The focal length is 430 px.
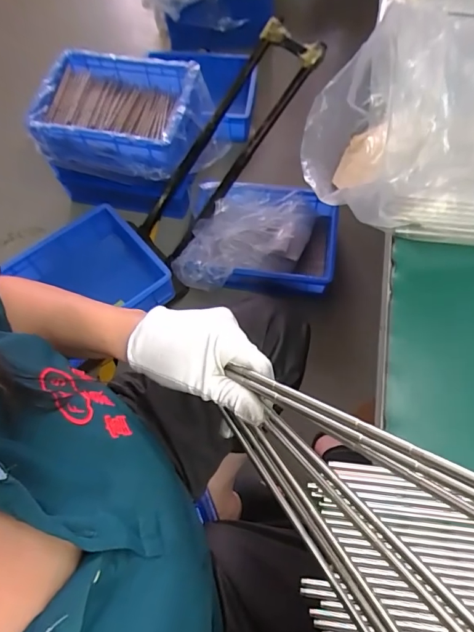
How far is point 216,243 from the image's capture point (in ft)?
3.753

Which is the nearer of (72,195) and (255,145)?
(255,145)

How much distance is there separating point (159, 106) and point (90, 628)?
1170mm

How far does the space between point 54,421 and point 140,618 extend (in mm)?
118

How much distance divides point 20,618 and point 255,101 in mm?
1446

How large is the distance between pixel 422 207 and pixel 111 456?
0.373 metres

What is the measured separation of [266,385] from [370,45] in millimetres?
378

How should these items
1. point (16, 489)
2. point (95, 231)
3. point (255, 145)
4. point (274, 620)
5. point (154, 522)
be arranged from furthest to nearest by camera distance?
point (95, 231)
point (255, 145)
point (274, 620)
point (154, 522)
point (16, 489)

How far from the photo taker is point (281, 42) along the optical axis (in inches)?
38.03

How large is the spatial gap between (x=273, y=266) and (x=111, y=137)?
51.6cm

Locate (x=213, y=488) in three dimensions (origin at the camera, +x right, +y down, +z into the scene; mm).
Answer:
(-37, 267, 667)

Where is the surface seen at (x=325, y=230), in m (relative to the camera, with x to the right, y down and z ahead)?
(0.263, -0.254, 1.282)

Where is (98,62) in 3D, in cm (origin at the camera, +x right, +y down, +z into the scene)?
(-34.8, -63.8, 108.5)

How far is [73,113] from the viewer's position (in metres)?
1.111

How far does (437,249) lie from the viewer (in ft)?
1.448

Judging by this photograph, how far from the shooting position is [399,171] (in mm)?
363

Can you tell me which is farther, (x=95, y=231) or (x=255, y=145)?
(x=95, y=231)

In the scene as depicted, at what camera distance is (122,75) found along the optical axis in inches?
44.06

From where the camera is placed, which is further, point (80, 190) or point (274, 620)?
point (80, 190)

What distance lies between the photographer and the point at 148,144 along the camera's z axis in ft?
3.403

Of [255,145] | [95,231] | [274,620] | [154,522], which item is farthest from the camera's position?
[95,231]

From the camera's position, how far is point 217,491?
0.684 meters

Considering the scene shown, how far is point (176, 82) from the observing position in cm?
111.0
